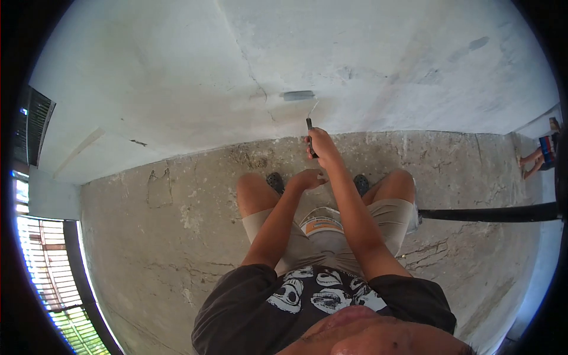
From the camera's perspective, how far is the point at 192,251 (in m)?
1.030

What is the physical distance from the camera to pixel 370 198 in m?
0.619

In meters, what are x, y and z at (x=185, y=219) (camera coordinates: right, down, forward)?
(-0.724, 0.298, 1.060)

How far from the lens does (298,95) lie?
2.086 ft

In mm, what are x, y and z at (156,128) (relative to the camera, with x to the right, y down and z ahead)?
(-680, -237, 704)

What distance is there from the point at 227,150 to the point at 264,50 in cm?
81.2

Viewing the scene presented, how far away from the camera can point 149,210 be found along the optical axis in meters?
1.101

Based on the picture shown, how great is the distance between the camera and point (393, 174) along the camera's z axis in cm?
57.3

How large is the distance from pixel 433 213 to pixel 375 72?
40.23 inches

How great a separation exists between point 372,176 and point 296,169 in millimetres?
469

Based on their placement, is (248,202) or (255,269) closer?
(255,269)

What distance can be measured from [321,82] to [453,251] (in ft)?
4.940

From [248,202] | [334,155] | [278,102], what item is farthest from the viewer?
[278,102]

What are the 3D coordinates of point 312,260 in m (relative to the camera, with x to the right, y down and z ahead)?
(0.067, 0.275, 0.541)

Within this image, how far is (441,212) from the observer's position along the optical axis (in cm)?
94.5

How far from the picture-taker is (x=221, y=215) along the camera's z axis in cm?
107.4

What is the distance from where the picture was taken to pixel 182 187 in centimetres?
110.0

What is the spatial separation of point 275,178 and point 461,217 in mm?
1466

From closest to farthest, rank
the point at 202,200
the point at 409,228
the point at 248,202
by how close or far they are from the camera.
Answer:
1. the point at 248,202
2. the point at 409,228
3. the point at 202,200

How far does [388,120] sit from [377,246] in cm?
79.0

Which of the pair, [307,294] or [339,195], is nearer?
[307,294]

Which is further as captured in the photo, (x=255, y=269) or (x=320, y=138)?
(x=320, y=138)

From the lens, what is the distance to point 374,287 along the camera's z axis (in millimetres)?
285
